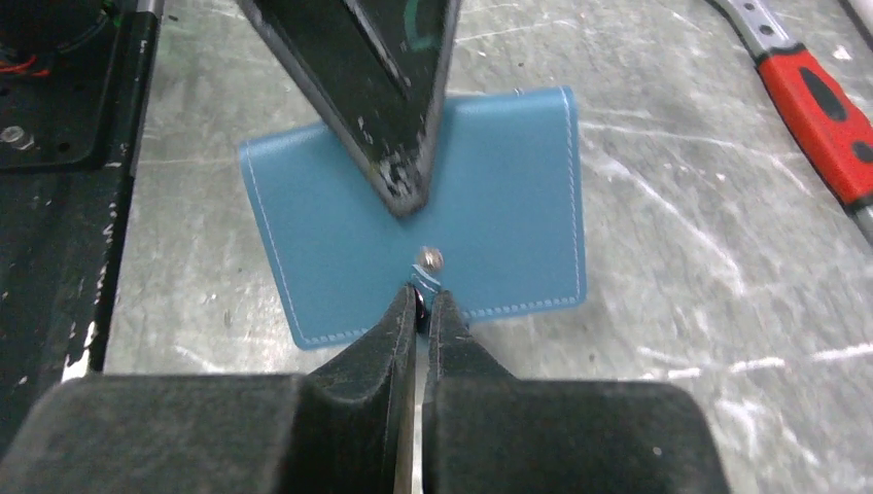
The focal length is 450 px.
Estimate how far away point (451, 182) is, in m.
0.14
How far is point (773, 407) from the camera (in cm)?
20.2
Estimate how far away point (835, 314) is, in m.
0.22
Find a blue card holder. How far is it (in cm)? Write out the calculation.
Position in the image: (498, 220)
Endpoints: (263, 242), (579, 191)
Apparent span = √((579 − 263)² + (242 − 191)²) = 320 px
Real span ≈ 10.2 cm
Depth = focal length × real span / apparent span = 450 × 10.2 / 320 = 14.3 cm
